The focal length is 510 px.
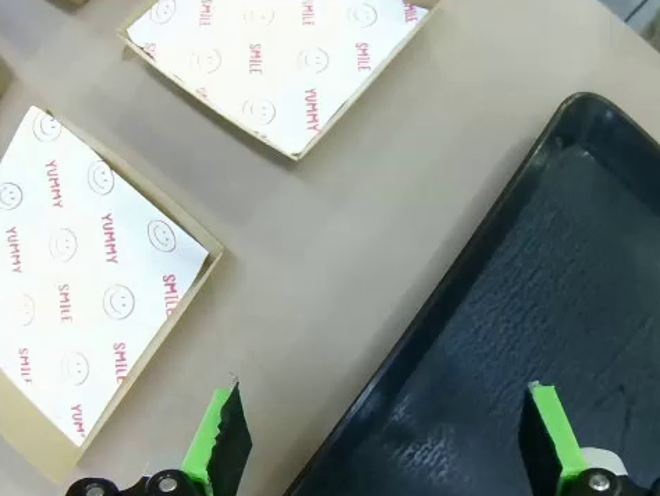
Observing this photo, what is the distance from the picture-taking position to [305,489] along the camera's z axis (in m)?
0.22

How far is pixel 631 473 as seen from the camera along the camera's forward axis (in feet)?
0.77

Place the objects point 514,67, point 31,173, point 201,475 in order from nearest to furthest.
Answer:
1. point 201,475
2. point 31,173
3. point 514,67

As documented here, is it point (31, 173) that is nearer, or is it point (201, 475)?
point (201, 475)

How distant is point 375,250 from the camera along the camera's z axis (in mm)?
257

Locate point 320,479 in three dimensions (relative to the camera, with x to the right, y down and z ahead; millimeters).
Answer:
(-6, 111, 226)

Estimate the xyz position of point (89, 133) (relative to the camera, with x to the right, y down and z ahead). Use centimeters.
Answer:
(-13.6, -6.4, 25.8)

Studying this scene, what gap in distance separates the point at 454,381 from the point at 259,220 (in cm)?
12.7

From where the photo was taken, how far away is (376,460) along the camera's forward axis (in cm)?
23.2

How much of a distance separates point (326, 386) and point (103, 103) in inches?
7.79

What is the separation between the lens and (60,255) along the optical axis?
233mm

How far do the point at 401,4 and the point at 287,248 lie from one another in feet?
0.54

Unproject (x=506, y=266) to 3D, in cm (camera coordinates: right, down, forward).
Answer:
(9.2, 1.0, 25.4)

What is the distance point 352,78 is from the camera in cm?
27.3

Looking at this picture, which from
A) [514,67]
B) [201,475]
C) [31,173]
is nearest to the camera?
[201,475]

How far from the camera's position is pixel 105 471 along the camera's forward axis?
0.746 ft

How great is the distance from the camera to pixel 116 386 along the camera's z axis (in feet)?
0.75

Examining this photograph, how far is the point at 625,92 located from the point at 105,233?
324mm

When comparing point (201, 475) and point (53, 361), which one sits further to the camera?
point (53, 361)

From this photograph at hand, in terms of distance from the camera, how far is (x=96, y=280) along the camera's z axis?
0.770 ft

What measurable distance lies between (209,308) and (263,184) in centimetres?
6.9

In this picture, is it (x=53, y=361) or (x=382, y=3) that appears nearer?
(x=53, y=361)

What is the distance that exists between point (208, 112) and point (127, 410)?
0.533ft
